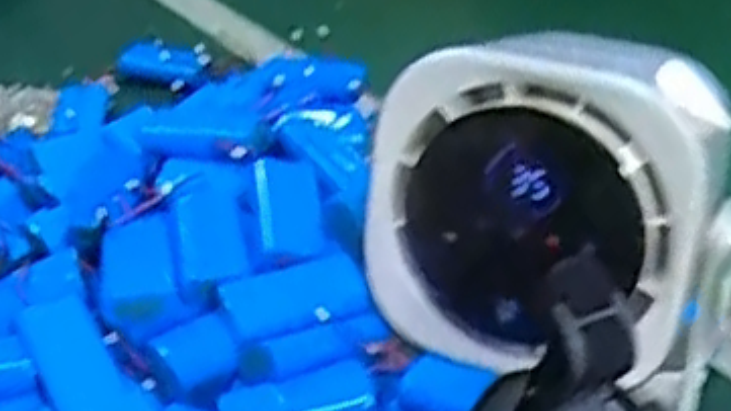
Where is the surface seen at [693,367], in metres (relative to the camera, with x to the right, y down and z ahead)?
(0.147, 0.073, 0.531)

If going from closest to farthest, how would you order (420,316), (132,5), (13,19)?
1. (420,316)
2. (13,19)
3. (132,5)

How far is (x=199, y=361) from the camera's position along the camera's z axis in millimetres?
543

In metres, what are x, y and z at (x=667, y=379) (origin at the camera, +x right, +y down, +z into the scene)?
(0.134, 0.078, 0.527)

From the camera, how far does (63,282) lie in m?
0.596

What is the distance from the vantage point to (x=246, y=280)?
1.840ft

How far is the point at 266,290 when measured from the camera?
21.85 inches

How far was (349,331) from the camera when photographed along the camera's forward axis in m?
0.545

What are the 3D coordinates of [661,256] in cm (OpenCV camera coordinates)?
(11.8, 2.0, 47.6)

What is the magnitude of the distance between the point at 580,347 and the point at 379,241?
0.141 metres

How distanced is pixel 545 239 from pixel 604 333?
6.2 cm

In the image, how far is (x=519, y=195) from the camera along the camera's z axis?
490mm

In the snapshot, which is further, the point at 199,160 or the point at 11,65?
the point at 11,65

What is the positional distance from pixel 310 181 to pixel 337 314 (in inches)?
4.20

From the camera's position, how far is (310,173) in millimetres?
635

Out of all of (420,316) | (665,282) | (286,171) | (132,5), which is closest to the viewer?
(665,282)

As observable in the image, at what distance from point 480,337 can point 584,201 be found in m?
0.083

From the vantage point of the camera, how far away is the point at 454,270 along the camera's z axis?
1.705 feet

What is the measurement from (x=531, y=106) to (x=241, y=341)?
17.4 centimetres

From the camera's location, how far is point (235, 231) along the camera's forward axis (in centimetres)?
59.9

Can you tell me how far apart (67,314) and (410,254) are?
176mm

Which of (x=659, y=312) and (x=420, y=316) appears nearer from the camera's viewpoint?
(x=659, y=312)

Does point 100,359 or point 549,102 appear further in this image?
point 100,359
